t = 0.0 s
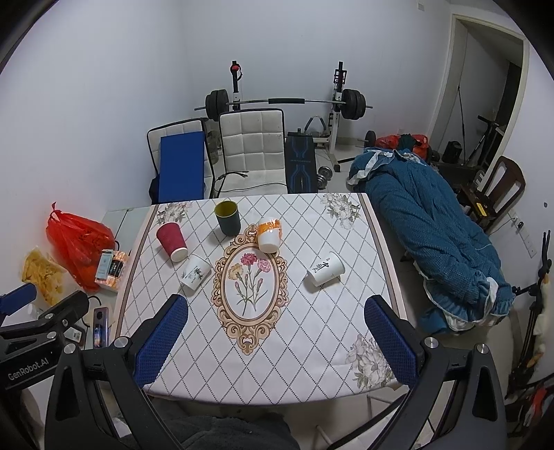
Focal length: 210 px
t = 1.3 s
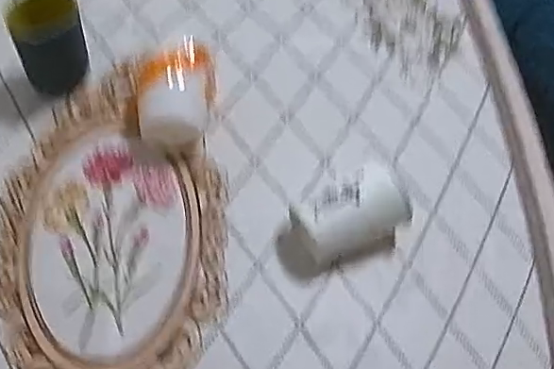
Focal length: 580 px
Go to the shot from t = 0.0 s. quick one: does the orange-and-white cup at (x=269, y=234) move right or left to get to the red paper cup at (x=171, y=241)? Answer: left
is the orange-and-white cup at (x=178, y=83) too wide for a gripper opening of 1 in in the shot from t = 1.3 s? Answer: yes
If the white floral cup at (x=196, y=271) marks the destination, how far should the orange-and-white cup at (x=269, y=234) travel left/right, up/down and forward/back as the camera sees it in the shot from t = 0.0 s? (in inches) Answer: 8.0 in left, then 4.1 in down, then 2.4 in back
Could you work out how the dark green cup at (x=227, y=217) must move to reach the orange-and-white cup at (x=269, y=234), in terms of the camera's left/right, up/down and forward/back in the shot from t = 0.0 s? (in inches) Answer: 4.9 in right, then 1.8 in down, then 0.3 in forward
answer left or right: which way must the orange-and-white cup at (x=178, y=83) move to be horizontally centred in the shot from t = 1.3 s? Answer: right
